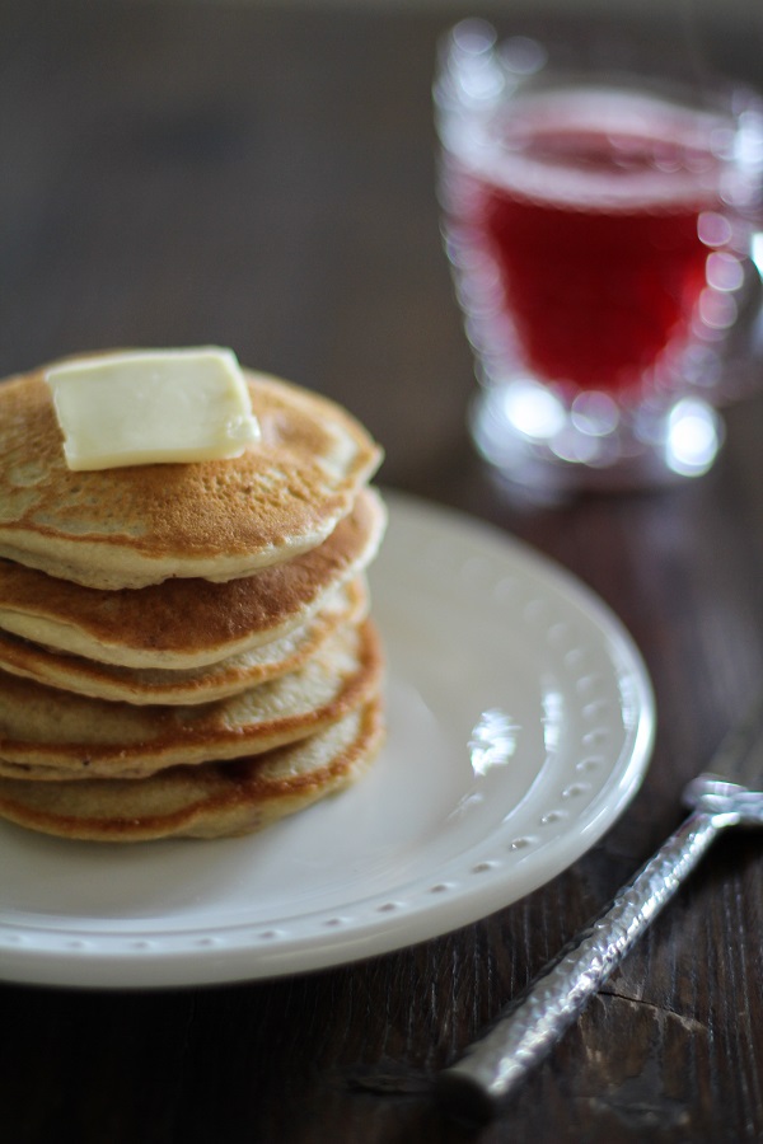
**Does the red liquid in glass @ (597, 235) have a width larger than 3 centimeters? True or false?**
True.

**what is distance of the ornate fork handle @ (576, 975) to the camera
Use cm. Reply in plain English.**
The camera is separated from the ornate fork handle @ (576, 975) by 31.4 centimeters.

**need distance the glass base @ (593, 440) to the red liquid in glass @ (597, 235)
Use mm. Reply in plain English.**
The segment joining the glass base @ (593, 440) and the red liquid in glass @ (597, 235) has a length of 60 millimeters.

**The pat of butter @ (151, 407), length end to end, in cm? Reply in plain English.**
Taking its longest dimension, the pat of butter @ (151, 407) measures about 3.4 centimeters.

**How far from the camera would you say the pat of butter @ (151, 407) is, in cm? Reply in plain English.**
The z-distance from the camera to the pat of butter @ (151, 407) is 34.5 centimeters.

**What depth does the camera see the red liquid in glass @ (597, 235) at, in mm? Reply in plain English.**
The camera sees the red liquid in glass @ (597, 235) at a depth of 460 millimeters.

